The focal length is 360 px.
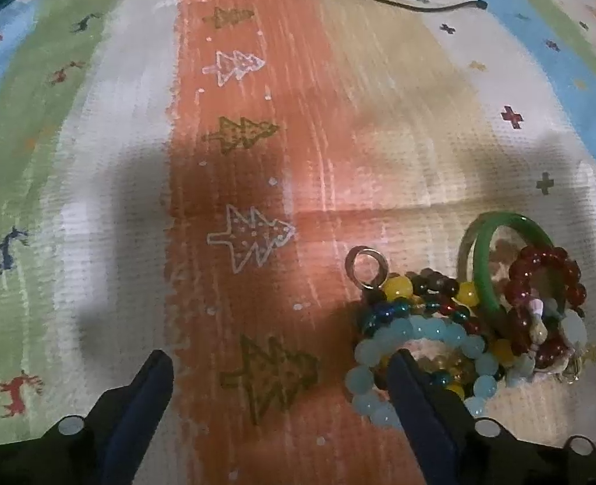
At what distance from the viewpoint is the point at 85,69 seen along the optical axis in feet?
0.73

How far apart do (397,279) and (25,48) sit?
0.40 meters

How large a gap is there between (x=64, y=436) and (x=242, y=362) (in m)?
0.09

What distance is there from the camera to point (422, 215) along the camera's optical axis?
0.18m

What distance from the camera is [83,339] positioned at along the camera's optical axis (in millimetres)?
145

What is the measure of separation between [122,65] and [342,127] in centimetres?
17.0

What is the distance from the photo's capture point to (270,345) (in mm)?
152

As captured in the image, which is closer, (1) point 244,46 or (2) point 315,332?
(2) point 315,332

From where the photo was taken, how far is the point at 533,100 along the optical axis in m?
0.23

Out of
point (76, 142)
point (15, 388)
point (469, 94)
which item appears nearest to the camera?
point (15, 388)

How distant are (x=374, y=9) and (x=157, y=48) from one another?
18.5 centimetres

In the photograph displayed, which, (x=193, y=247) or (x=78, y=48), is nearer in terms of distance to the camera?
(x=193, y=247)

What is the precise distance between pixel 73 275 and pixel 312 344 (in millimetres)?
124

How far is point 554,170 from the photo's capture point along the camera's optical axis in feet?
0.66

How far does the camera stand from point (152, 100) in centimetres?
20.6

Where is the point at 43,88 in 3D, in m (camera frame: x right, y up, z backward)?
(-0.202, 0.129, -0.216)

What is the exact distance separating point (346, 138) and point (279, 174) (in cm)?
4.7

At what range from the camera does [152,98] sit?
20.6 centimetres

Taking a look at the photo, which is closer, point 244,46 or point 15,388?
point 15,388

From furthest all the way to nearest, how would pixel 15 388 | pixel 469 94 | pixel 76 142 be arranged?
pixel 469 94, pixel 76 142, pixel 15 388

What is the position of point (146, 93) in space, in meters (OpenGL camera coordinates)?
(-0.099, 0.100, -0.208)

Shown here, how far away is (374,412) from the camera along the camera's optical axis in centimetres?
13.6

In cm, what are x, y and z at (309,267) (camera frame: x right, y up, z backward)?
(0.6, -1.2, -16.8)
